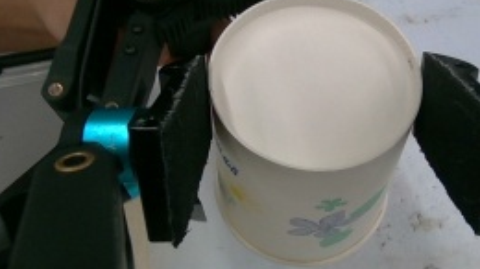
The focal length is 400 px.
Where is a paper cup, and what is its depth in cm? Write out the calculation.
Pixel: (316, 72)
Edge pixels: (215, 128), (408, 128)
Span in pixels = 408 − 215 = 193 px
Actual span ≈ 4.7 cm
Depth = focal length × actual span ÷ span in pixels = 400 × 4.7 ÷ 193 = 9.7 cm
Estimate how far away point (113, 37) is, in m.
0.17
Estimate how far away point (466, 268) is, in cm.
23.9
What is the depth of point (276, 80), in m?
0.10
